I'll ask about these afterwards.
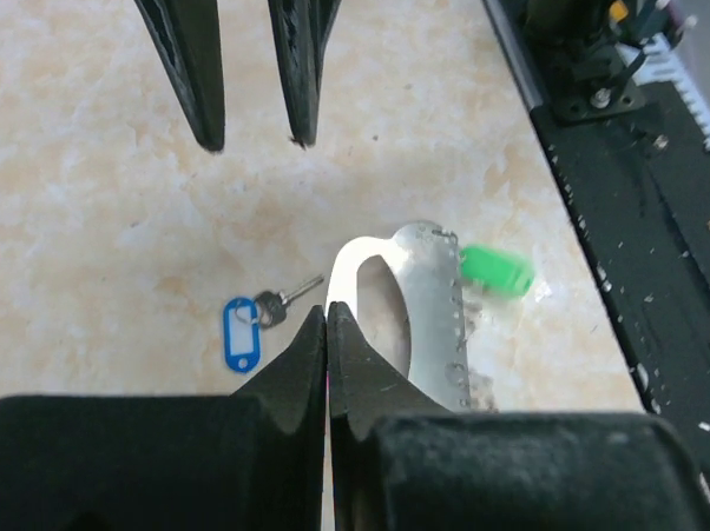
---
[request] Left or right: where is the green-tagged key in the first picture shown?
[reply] right
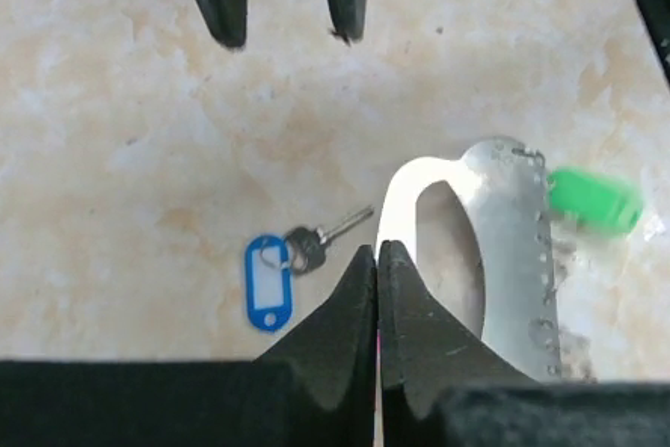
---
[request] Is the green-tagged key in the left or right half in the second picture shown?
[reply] right
